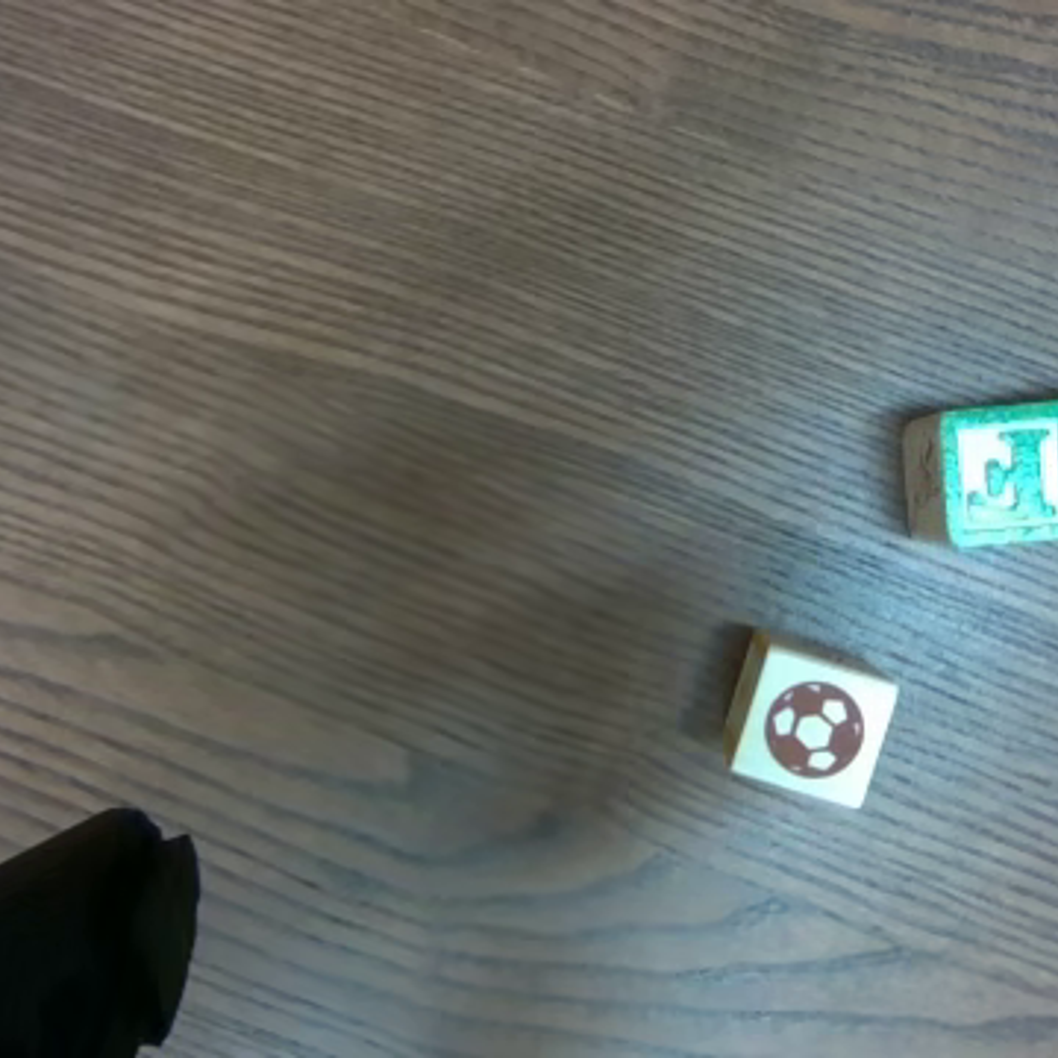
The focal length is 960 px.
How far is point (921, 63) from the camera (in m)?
0.24
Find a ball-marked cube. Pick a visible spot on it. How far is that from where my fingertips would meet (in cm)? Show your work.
Where the fingertips would meet: pixel (621, 870), depth ≈ 9.5 cm
Ball-marked cube: pixel (809, 721), depth ≈ 21.1 cm
Ahead = object depth - fingertip depth = 21.1 - 9.5 = 11.6 cm
Right of the fingertips ≈ 4.0 cm
Down from the fingertips ≈ 0.8 cm
Total distance = √(ahead² + right² + down²) = √(11.6² + 4.0² + 0.8²) = 12.3 cm
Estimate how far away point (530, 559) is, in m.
0.24
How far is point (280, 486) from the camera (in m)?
0.24
